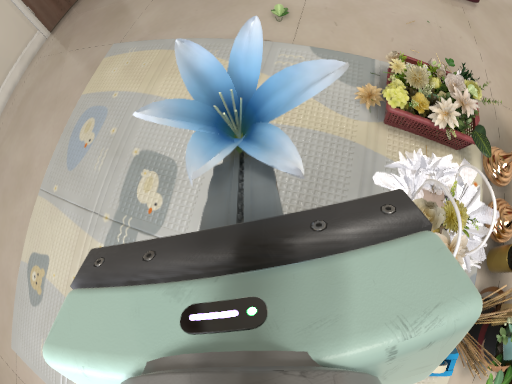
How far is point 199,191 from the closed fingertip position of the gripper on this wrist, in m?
0.535

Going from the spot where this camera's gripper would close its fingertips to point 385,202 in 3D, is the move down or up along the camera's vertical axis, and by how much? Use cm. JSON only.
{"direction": "down", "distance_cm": 3.0}

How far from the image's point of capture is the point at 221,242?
72 mm

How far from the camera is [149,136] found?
774 mm

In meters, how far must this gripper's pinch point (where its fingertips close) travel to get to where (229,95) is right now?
0.065

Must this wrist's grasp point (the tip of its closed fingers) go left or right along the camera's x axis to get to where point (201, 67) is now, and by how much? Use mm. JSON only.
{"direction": "left", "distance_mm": 18}

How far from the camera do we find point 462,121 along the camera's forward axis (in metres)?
0.533

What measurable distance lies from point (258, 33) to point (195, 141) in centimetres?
6.3

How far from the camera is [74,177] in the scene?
78.2 cm

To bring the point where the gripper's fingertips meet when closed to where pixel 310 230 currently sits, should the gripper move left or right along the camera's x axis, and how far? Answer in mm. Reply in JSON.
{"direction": "right", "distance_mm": 21}

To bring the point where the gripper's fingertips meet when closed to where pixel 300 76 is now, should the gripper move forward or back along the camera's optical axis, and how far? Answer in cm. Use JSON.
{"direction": "back", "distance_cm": 8.2}

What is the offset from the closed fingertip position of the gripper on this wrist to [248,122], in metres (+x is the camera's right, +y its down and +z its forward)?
(0.003, -0.010, -0.047)

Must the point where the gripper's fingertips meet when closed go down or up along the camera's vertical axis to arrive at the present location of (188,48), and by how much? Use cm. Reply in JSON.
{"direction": "up", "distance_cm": 3.7}

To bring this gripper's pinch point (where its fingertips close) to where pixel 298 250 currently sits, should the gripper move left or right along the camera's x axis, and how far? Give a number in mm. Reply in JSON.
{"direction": "right", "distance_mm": 17}

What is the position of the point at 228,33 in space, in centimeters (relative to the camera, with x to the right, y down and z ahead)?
(-10.5, -60.5, 87.4)

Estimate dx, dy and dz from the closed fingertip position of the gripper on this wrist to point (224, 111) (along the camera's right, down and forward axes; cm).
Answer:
(-1.0, -1.5, -5.1)

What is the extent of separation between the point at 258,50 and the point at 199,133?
0.167 ft

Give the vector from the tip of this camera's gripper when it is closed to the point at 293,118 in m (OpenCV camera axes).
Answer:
(0.113, -0.182, 0.538)

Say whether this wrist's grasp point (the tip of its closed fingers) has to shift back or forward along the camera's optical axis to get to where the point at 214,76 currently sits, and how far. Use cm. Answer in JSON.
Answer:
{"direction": "back", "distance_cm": 7.0}

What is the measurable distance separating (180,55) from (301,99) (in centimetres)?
5.6
